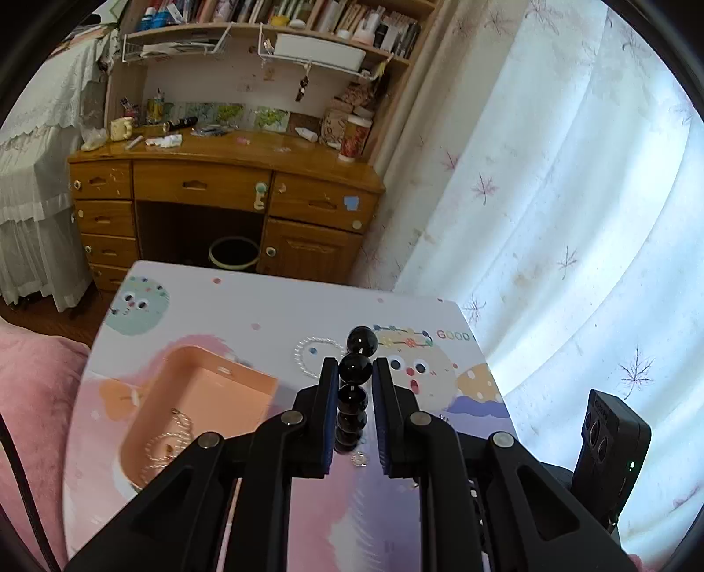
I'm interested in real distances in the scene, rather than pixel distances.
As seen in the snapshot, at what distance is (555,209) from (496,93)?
0.836 ft

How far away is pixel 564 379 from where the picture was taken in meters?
0.294

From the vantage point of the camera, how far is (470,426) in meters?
0.359

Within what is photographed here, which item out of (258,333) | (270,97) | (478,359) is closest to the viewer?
(258,333)

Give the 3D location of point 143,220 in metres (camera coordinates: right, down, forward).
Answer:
(-0.762, -0.288, 0.753)

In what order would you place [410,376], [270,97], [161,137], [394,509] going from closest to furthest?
1. [394,509]
2. [410,376]
3. [161,137]
4. [270,97]

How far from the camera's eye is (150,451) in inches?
7.74

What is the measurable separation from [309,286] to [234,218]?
89.4cm

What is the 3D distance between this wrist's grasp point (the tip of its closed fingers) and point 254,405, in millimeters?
216

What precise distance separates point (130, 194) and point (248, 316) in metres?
0.743

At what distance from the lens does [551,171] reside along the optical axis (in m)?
0.325

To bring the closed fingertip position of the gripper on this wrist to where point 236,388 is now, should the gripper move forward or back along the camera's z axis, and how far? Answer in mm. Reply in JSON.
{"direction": "forward", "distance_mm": 166}

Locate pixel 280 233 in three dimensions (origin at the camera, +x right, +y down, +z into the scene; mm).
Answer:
(-232, -215, 853)

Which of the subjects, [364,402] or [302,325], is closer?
[364,402]

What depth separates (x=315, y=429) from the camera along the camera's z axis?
7.7cm

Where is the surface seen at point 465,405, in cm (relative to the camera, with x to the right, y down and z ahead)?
(18.6, 17.3, 38.5)

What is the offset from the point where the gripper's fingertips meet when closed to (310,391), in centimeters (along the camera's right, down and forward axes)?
(-1.5, 0.0, -3.4)

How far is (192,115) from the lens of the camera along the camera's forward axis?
885 millimetres

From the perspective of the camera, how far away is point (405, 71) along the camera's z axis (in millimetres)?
718

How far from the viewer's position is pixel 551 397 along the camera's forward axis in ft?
1.021

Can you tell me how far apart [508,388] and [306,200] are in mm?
731

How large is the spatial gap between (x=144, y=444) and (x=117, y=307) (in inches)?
8.79

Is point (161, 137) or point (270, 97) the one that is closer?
point (161, 137)

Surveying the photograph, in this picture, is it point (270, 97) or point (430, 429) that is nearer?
point (430, 429)

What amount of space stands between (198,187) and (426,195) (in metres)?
0.664

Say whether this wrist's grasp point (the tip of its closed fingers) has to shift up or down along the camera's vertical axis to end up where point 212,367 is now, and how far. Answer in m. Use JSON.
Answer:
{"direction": "down", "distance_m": 0.048}

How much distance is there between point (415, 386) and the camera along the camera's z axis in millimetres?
387
